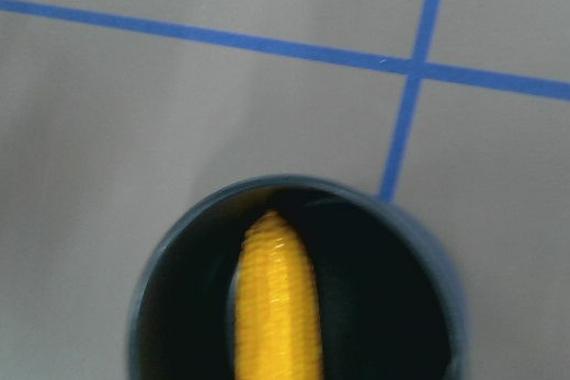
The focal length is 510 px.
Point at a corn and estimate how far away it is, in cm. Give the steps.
Location: (278, 331)
Opposite edges: (235, 322), (317, 319)
Span in pixels = √((317 - 235)² + (322 - 319)²) = 82 px
True span ≈ 5.0 cm
Distance from the camera = focal length × true span / span in pixels = 510 × 5.0 / 82 = 31.1 cm
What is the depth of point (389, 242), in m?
0.31
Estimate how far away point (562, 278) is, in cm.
28.4
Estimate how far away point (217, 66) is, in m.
0.36
